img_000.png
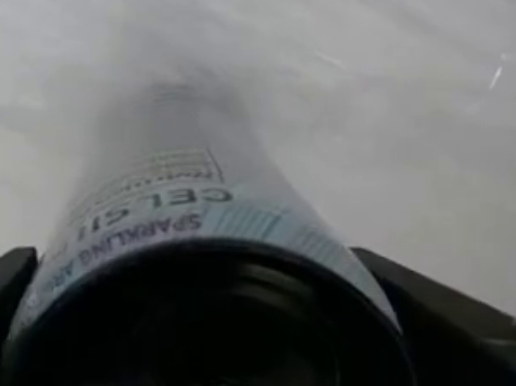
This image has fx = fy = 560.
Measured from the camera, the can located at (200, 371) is 75 millimeters away.
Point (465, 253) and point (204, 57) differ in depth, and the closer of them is point (204, 57).
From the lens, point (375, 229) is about 237 millimeters away.
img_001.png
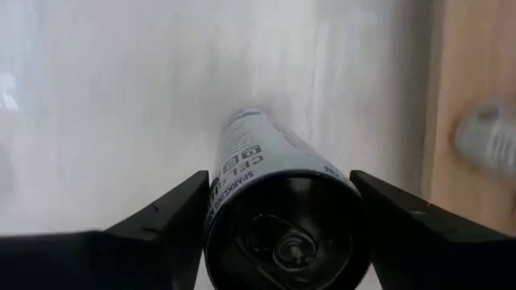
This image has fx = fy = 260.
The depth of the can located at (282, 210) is 81 millimeters.
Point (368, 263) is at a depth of 85 millimeters.
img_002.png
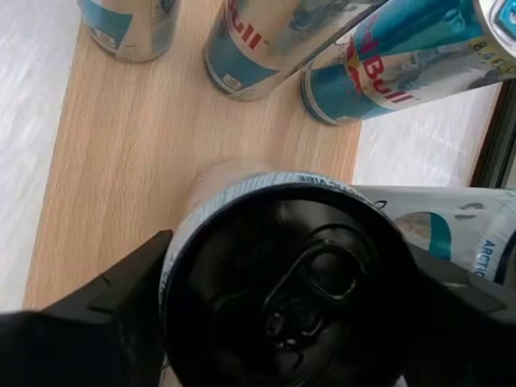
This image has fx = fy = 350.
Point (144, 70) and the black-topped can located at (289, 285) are 183 millimeters apart.
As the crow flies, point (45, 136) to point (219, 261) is 218 millimeters.
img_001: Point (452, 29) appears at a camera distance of 182 millimeters.
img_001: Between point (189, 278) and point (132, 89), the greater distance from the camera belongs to point (132, 89).
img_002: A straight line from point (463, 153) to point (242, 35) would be 288 millimeters long.
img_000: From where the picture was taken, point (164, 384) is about 74 millimeters away.
